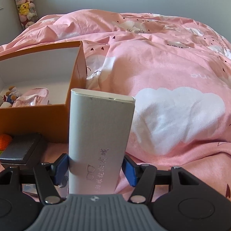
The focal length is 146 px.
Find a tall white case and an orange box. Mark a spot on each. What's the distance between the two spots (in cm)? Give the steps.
Tall white case: at (100, 132), depth ≈ 10.8 cm
Orange box: at (20, 116), depth ≈ 21.9 cm
Difference across the image ≈ 13.0 cm
Depth difference = 21.9 - 10.8 = 11.1 cm
Distance = sqrt(difference across the image^2 + depth difference^2) = sqrt(13.0^2 + 11.1^2) = 17.1 cm
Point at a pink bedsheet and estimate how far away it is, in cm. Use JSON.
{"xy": [176, 70], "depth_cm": 22.9}
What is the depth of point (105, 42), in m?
0.500
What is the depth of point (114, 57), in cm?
36.8
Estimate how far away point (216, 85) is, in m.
0.164
